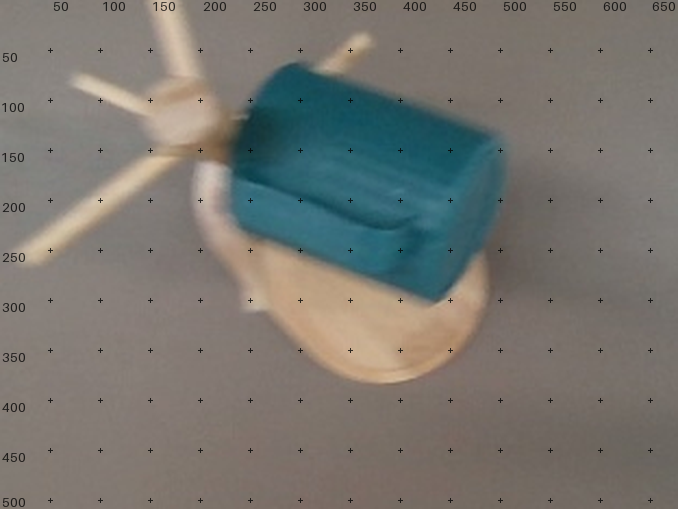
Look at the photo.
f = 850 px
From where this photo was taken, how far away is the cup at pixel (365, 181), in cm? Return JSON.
{"estimate_cm": 32.8}

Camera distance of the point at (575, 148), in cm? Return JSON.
{"estimate_cm": 58.7}

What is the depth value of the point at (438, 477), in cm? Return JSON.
{"estimate_cm": 59.6}

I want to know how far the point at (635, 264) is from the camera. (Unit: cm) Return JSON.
{"estimate_cm": 59.0}

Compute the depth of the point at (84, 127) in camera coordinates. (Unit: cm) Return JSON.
{"estimate_cm": 58.7}

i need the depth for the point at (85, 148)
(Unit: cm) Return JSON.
{"estimate_cm": 58.8}

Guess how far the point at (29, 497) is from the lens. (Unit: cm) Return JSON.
{"estimate_cm": 59.7}

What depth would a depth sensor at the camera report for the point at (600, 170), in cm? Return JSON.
{"estimate_cm": 58.8}

